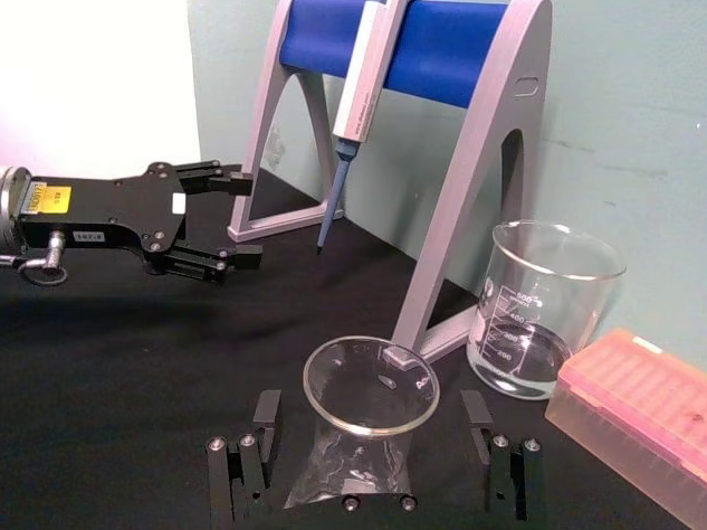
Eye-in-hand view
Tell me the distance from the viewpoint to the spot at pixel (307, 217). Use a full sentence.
Looking through the camera, the spot at pixel (307, 217) is about 23.1 in away.
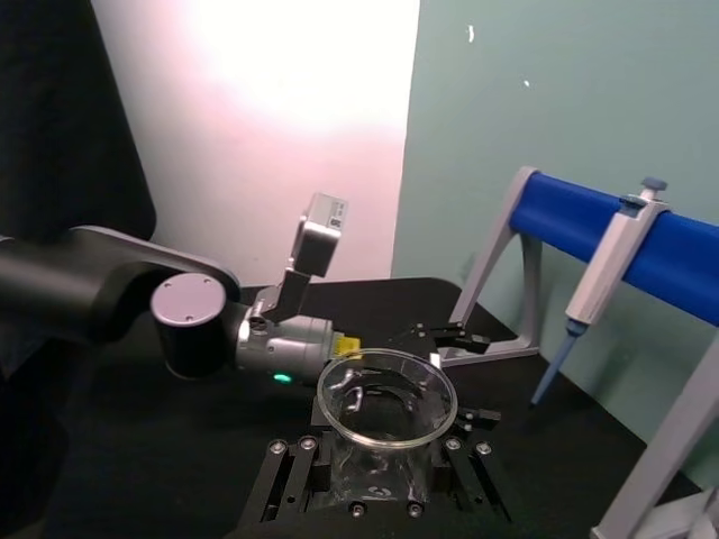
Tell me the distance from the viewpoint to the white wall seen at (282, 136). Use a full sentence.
Looking through the camera, the white wall seen at (282, 136) is about 38.2 in away.
